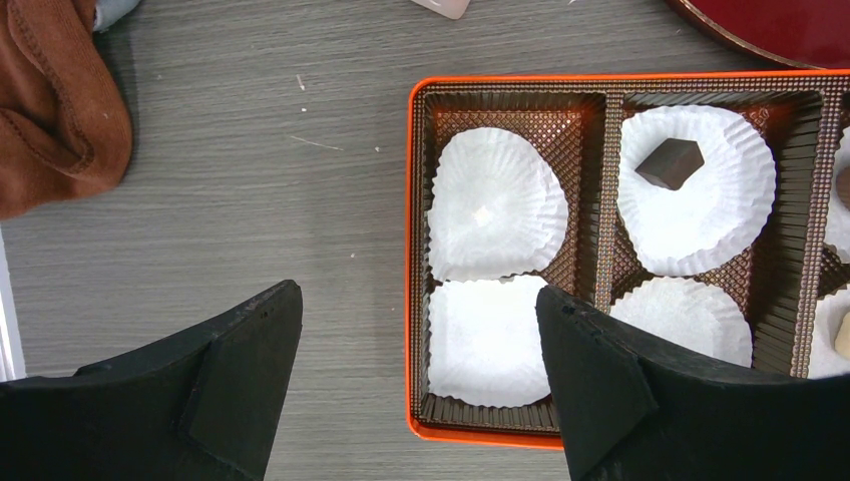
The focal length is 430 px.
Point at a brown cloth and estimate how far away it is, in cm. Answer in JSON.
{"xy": [66, 132], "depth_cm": 29.8}
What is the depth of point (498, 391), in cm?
27.9
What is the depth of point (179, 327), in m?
0.315
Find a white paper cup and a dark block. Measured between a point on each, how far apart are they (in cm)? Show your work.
White paper cup: at (500, 210), depth: about 27.4 cm
Dark block: at (671, 164), depth: about 23.8 cm
Difference in the image plane: about 9.1 cm
Depth difference = 27.4 - 23.8 = 3.6 cm
Distance = sqrt(difference in the image plane^2 + depth difference^2) = sqrt(9.1^2 + 3.6^2) = 9.8 cm
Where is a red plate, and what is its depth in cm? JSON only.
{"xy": [792, 30], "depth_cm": 24.6}
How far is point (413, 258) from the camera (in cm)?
23.7
